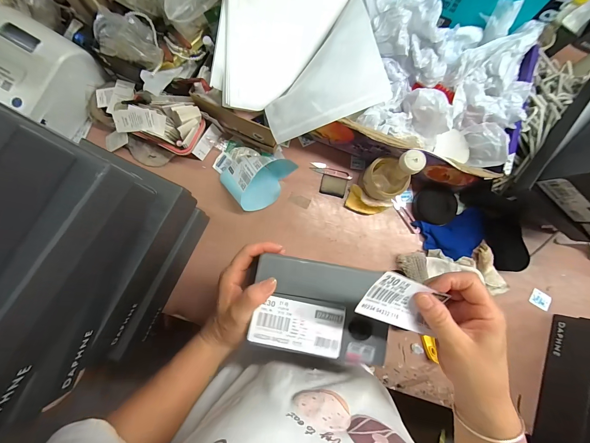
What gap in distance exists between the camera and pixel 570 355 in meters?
0.549

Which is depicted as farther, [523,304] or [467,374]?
[523,304]

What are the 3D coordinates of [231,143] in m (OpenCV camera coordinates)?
(-0.147, -0.181, 0.612)

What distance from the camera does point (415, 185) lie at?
0.626m

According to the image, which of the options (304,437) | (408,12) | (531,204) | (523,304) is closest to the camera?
(304,437)

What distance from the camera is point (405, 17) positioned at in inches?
17.52

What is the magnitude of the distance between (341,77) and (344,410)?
0.496m

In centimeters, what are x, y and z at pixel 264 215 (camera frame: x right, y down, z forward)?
(-6.8, -1.4, 59.2)

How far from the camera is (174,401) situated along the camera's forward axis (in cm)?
28.9

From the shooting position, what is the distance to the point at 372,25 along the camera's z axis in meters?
0.477

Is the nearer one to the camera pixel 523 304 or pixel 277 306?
pixel 277 306

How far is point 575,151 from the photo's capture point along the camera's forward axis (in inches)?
17.40

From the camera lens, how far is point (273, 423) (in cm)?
22.8

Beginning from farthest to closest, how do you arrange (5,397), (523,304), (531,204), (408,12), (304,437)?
(523,304), (531,204), (408,12), (5,397), (304,437)

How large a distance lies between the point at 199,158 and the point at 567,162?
0.694 m

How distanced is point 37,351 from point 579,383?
0.875 metres

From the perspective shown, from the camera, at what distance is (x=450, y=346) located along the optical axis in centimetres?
23.9

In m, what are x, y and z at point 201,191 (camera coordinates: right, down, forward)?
(-0.216, -0.070, 0.610)

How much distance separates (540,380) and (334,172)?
2.108ft

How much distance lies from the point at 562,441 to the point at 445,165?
602 mm

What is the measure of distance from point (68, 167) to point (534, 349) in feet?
2.889

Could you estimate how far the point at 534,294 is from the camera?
616mm

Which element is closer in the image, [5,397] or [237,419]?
[237,419]
